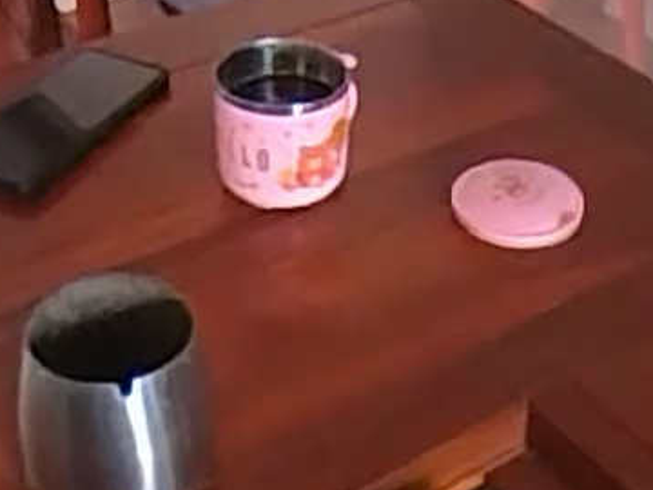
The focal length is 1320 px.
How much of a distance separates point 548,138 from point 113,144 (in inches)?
11.31

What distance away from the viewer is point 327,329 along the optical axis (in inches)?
28.97

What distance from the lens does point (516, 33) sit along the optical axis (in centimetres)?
96.7

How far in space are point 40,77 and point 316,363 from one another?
35.0cm

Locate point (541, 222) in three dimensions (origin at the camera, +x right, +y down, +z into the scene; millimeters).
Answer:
(127, -13, 774)

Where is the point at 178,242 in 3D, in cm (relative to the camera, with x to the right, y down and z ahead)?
(-8.8, -0.2, 80.2)

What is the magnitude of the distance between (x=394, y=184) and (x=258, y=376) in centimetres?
18.7

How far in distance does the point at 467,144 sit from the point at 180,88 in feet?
0.676

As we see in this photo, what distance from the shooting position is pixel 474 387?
26.77 inches

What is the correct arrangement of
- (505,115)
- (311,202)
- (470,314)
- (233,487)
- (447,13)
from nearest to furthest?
1. (233,487)
2. (470,314)
3. (311,202)
4. (505,115)
5. (447,13)

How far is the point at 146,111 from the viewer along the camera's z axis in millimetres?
899

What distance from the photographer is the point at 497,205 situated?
2.581 feet

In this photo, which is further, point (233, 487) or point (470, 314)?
point (470, 314)

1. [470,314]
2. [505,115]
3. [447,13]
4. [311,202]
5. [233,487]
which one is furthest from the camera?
[447,13]

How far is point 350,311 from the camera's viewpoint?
0.748m

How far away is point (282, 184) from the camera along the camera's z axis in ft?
2.598

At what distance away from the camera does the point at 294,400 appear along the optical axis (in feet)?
2.235

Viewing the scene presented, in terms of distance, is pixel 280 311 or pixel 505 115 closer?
pixel 280 311

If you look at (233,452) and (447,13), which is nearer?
(233,452)

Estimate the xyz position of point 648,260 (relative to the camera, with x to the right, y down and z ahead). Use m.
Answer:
(0.190, 0.009, 0.771)

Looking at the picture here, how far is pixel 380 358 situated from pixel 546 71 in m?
0.315

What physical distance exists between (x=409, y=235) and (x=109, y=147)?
215 mm

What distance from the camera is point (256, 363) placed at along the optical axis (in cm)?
71.4
